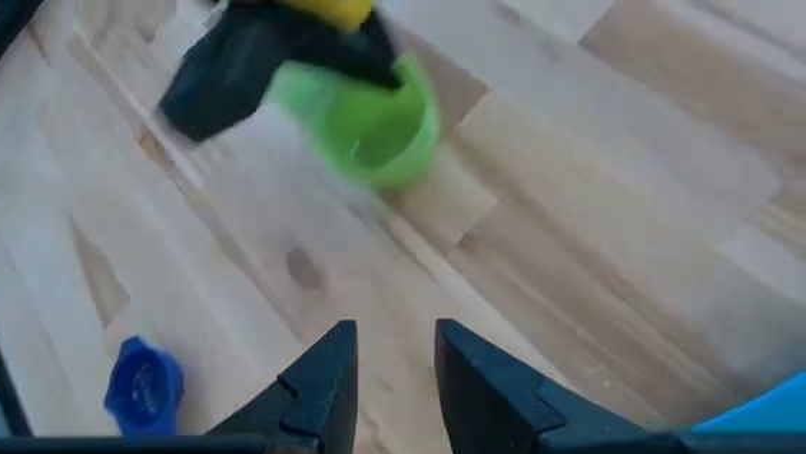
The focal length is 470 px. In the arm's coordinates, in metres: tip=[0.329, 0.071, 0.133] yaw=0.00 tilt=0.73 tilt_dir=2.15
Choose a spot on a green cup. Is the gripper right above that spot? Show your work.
Green cup: pixel (371, 126)
Where the gripper would land: (504, 356)
Error right in the image ≈ -0.062 m
Error up in the image ≈ 0.133 m
Image right, in the arm's axes = (cos(yaw), sin(yaw)) = (cos(0.00), sin(0.00)) = (1.000, 0.000)
Image up, in the arm's axes = (-sin(yaw), cos(yaw)) = (0.000, 1.000)
Move = error right × image right + error up × image up = -0.062 × (1.000, 0.000) + 0.133 × (0.000, 1.000) = (-0.062, 0.133) m
Target = tip + move = (0.329, 0.071) + (-0.062, 0.133) = (0.267, 0.204) m
Distance to move = √((-0.062)² + 0.133²) = 0.147 m
Lined up (within 0.02 m)? 0.147 ≥ 0.02, so no
